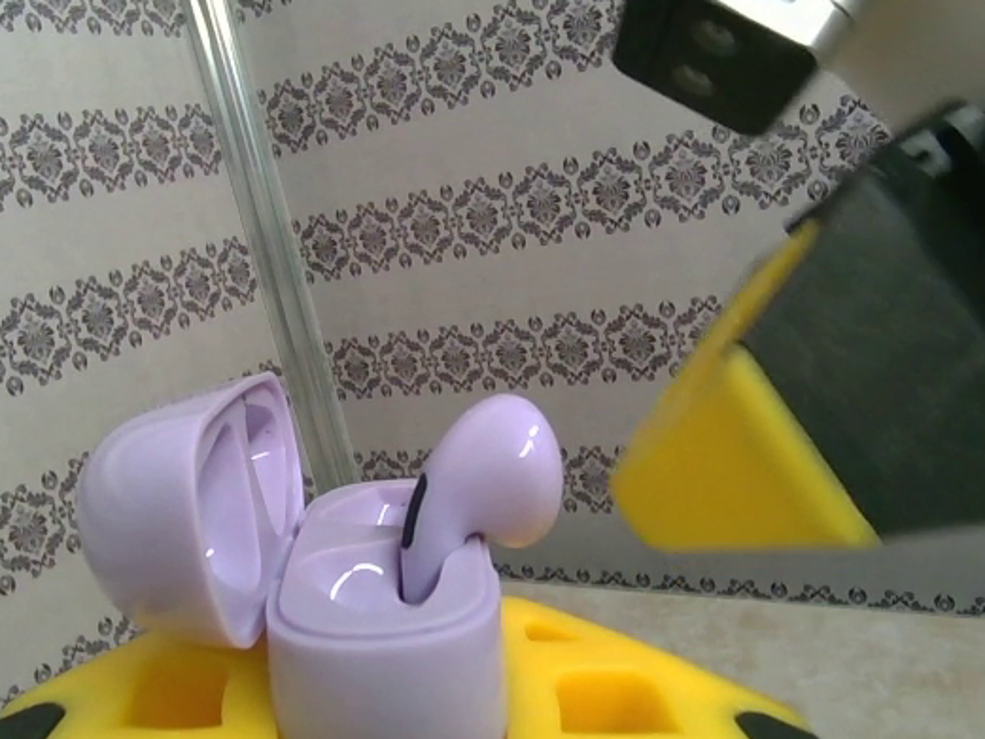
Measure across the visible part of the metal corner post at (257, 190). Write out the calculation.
Actual size ≈ 4.7 cm
Edge pixels: (236, 196), (280, 184)
Size in the image = √((280 − 236)² + (196 − 184)²) = 46 px
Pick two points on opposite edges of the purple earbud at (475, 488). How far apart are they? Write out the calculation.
Actual size ≈ 1.7 cm
Edge pixels: (402, 527), (556, 446)
Size in the image = √((556 − 402)² + (527 − 446)²) = 174 px
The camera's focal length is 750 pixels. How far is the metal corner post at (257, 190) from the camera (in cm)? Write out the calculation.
Distance = focal length × actual size / size in the image = 750 × 4.7 / 46 = 76.6 cm
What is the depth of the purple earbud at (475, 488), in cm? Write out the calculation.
Distance = focal length × actual size / size in the image = 750 × 1.7 / 174 = 7.3 cm
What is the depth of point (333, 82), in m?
0.71
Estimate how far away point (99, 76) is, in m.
0.64
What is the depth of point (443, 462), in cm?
7.0
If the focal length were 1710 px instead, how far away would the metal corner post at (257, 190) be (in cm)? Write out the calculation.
Distance = focal length × actual size / size in the image = 1710 × 4.7 / 46 = 174.7 cm
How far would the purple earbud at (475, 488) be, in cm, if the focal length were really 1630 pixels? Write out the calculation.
Distance = focal length × actual size / size in the image = 1630 × 1.7 / 174 = 15.9 cm
